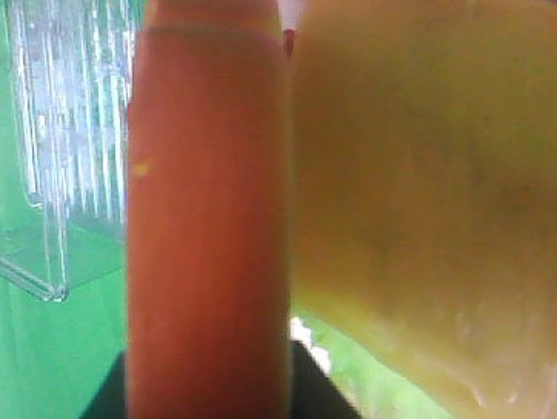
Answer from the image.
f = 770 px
distance camera the spot at pixel [16, 372]
I need it in cm.

45.9cm

closer to camera: the spot at pixel [400, 194] or the spot at pixel [254, 402]?

the spot at pixel [254, 402]

Of the spot at pixel [439, 364] and the spot at pixel [270, 187], which has the smaller depth?

the spot at pixel [270, 187]

The spot at pixel [114, 254] and the spot at pixel [208, 114]: which is further from the camera?

the spot at pixel [114, 254]

Can you measure the spot at pixel [114, 254] to the spot at pixel [16, 372], in cm?

20.7cm

